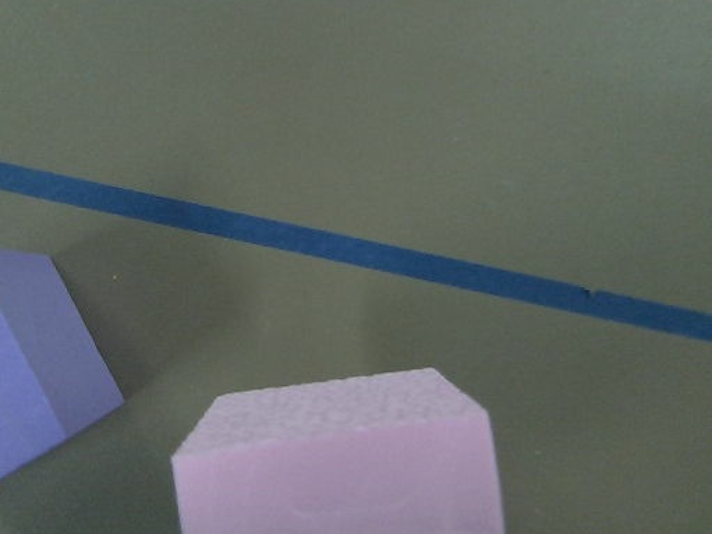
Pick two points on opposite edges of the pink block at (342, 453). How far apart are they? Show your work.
Physical size ≈ 5.7 cm
Opposite edges: (174, 453), (495, 453)
Apparent size = 495 - 174 = 321 px
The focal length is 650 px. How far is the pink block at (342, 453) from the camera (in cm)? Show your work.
Depth = focal length · physical size / apparent size = 650 · 5.7 / 321 = 11.5 cm
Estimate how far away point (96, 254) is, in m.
0.22
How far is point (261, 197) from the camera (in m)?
0.22
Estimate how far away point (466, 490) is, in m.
0.11
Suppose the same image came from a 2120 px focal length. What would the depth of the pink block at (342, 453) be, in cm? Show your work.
Depth = focal length · physical size / apparent size = 2120 · 5.7 / 321 = 37.6 cm
